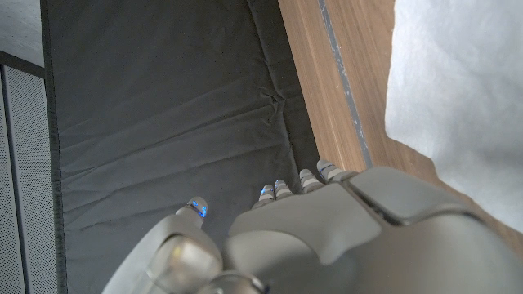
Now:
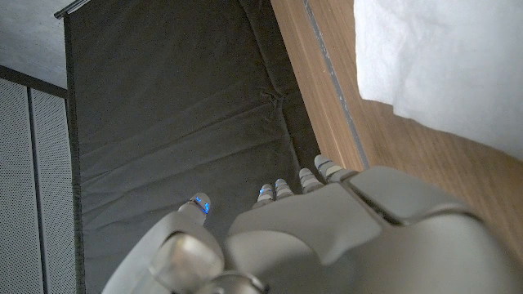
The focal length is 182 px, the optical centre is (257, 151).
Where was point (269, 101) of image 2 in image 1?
[269, 104]
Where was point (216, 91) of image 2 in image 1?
[213, 89]
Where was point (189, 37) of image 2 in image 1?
[184, 25]
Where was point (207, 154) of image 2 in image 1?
[201, 156]
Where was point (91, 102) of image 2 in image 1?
[73, 90]
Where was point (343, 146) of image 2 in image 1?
[351, 169]
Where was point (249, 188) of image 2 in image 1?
[246, 192]
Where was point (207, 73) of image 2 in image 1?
[203, 68]
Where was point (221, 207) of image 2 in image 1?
[214, 213]
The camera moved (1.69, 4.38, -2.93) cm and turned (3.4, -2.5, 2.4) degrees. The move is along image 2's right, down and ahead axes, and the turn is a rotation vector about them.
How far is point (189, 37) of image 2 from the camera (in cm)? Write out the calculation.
In image 1: (184, 25)
Lens distortion: small, but non-square pixels can throw off triangulation
Depth by eye ≈ 64.3 cm
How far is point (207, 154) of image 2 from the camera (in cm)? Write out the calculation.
In image 1: (201, 156)
Lens distortion: small
Without the rotation = (201, 156) rotated by (-3.4, 2.5, -2.4) degrees = (210, 169)
Shift in y = 169 − 154 = 15 px
Pixels from centre = 169 − 151 = 18 px
Depth = (focal length × move down − pixels from centre × move ahead) ÷ shift = (182 × 4.38 − 18 × (-2.93)) ÷ 15 = (797.16 − (-52.74)) ÷ 15 = 849.9 ÷ 15 = 56.7 cm
